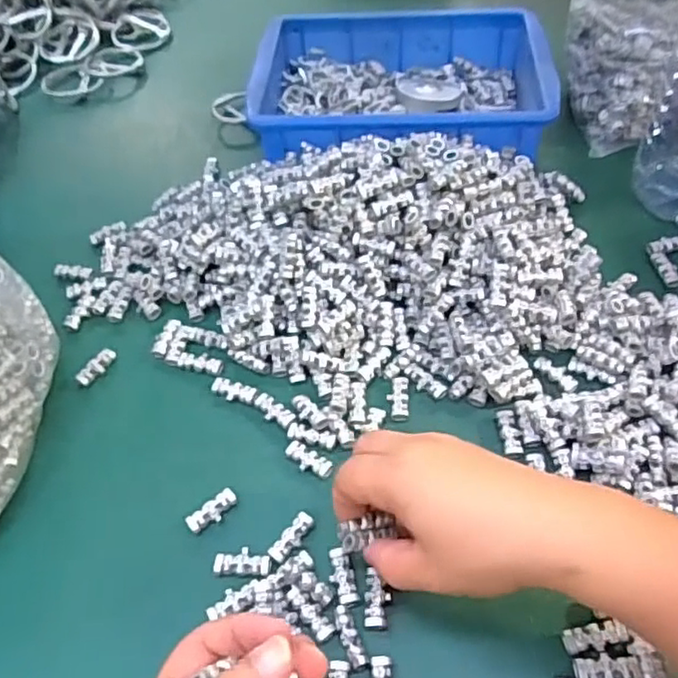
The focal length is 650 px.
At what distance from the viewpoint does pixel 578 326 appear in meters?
0.427

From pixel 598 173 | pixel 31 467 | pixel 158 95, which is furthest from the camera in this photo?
pixel 158 95

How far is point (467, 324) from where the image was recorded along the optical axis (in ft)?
1.421

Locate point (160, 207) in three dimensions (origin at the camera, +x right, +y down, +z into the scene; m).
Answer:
(-0.146, -0.107, 0.532)

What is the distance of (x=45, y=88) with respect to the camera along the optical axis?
26.55 inches

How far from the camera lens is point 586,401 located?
15.32 inches

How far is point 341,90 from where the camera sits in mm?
583

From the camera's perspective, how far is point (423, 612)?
0.334m

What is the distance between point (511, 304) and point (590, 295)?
0.061m

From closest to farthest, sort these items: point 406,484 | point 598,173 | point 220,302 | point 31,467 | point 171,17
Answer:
1. point 406,484
2. point 31,467
3. point 220,302
4. point 598,173
5. point 171,17

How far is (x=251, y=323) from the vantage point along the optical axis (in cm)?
44.0

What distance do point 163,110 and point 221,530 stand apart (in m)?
0.454

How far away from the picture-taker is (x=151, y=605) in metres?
0.344

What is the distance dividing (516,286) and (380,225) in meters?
0.100

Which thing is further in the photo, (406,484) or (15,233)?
(15,233)

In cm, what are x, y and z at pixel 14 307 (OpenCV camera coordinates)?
(-19.9, -1.9, 40.0)

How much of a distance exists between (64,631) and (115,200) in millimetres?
372

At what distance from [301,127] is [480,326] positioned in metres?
0.218

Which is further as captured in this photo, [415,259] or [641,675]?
[415,259]

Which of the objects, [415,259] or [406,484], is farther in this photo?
[415,259]

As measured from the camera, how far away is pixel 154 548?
0.365 meters

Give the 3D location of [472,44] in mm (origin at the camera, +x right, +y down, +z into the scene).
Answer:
(126, -277, 608)

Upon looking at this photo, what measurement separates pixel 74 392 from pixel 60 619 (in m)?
0.149
